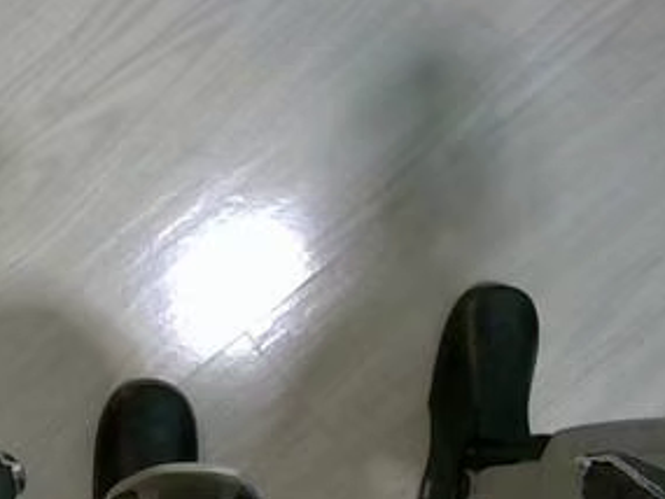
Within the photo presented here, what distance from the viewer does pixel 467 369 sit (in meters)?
0.616

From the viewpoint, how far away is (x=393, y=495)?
2.086ft

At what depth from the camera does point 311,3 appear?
0.611 m

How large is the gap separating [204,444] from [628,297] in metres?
0.308

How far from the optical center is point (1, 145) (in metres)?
0.573

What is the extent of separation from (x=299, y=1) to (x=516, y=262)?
0.726 ft

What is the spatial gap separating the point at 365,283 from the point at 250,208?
0.295 feet

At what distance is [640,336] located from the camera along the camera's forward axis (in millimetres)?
674

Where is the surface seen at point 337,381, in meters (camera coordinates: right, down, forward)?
(0.002, 0.088, 0.626)

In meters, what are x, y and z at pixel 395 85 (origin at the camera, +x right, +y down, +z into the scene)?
(0.038, -0.103, 0.626)

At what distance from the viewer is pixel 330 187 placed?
2.033 ft

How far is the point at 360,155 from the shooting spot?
0.623 meters

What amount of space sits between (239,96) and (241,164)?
4.2 cm

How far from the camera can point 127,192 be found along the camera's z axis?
1.938ft

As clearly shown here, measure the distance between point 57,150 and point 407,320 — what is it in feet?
0.823

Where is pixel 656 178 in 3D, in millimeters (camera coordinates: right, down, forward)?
(217, -46, 671)

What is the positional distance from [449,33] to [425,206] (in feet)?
0.361

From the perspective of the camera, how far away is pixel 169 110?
59.5 cm
